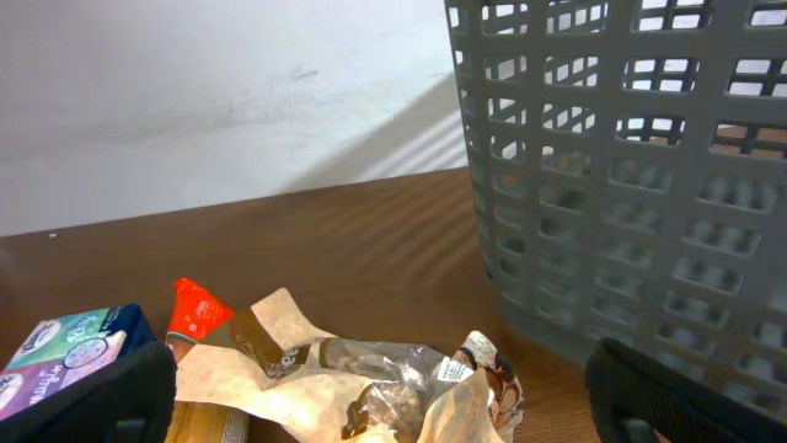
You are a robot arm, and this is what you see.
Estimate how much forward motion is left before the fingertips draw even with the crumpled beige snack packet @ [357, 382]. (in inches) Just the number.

4.0

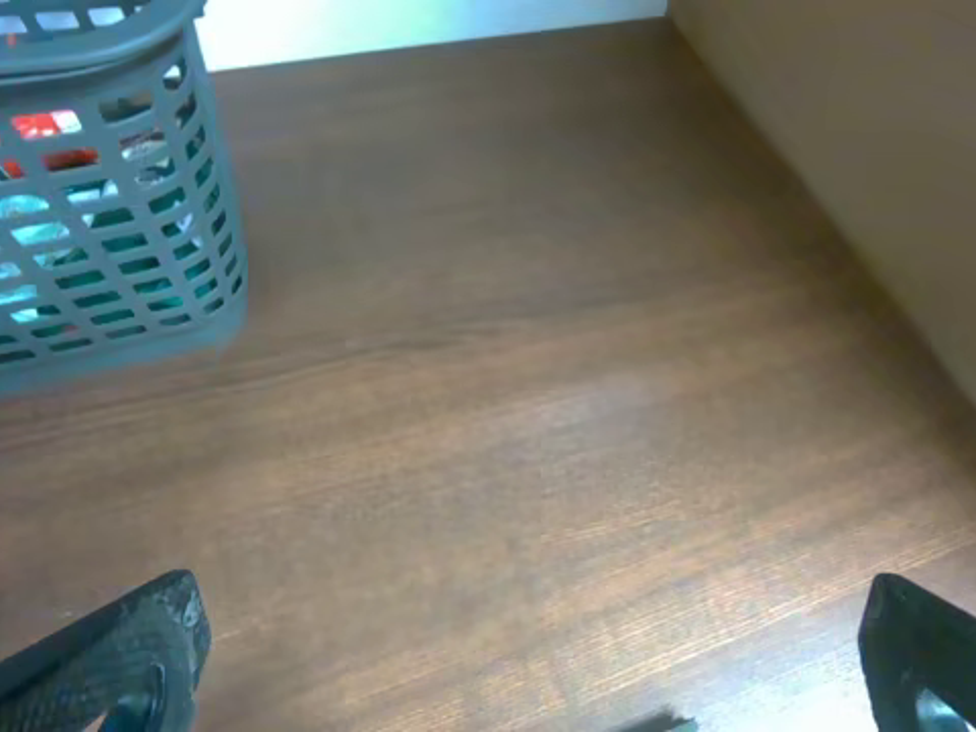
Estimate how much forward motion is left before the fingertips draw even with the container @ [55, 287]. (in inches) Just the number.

12.4

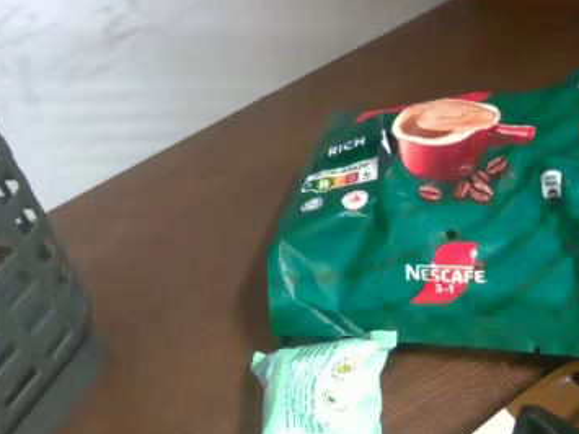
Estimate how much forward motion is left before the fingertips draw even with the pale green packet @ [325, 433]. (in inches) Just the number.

4.0

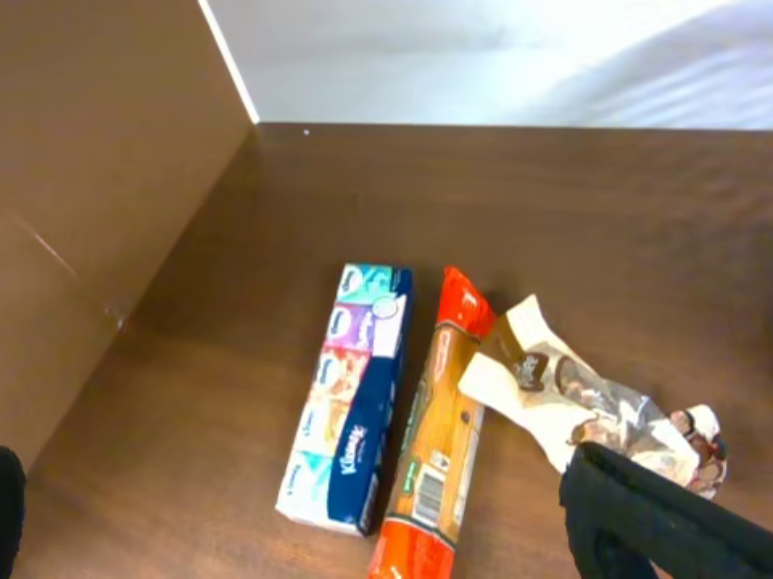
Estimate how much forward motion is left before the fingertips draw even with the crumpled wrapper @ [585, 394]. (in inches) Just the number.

11.2

